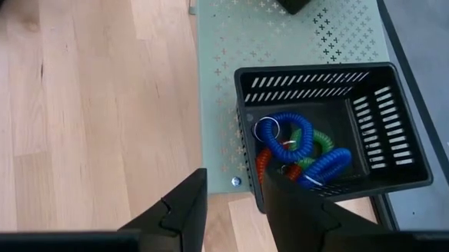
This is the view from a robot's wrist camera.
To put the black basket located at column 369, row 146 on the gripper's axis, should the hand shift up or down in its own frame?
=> down
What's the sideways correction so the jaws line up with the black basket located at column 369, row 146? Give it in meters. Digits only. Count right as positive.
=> +0.143
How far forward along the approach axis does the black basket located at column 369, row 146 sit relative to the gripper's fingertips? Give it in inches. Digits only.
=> 5.2
